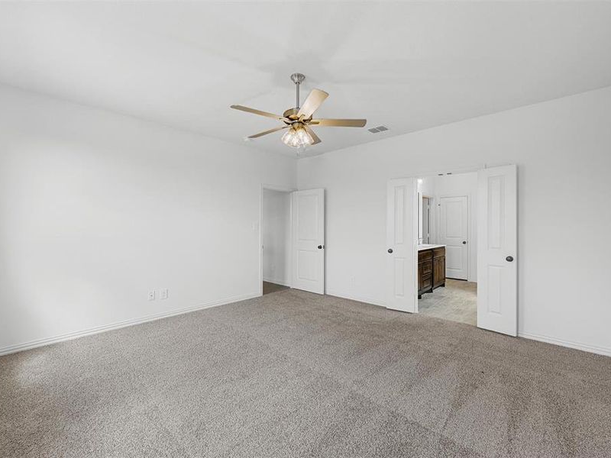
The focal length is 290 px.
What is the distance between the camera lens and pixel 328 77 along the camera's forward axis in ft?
9.22

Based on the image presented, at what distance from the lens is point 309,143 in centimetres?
283

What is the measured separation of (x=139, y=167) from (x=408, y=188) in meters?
3.84

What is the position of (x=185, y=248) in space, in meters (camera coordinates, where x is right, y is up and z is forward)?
(-1.81, -0.29, 4.39)

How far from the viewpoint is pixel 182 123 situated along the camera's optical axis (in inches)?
160

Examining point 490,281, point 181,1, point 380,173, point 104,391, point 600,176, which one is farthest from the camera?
point 380,173

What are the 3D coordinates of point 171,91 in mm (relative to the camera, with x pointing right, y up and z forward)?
(-1429, 1467, 3110)

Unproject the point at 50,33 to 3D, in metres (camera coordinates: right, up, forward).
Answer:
(-1.92, 1.47, 2.18)

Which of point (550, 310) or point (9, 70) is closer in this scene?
point (9, 70)

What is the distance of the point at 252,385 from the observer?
239cm

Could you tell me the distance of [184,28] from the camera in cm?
214

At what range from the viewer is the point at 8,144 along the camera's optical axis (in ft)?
9.75

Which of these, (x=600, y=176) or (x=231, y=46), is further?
(x=600, y=176)

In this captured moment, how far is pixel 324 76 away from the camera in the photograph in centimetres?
280

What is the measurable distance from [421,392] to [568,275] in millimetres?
2298

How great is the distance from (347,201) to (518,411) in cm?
373

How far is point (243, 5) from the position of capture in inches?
75.1

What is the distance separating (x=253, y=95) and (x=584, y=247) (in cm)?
387

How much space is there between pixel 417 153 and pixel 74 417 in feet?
15.5

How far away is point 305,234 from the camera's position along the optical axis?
582 cm

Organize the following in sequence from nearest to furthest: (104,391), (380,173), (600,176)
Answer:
(104,391) → (600,176) → (380,173)

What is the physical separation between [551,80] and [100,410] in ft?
15.7
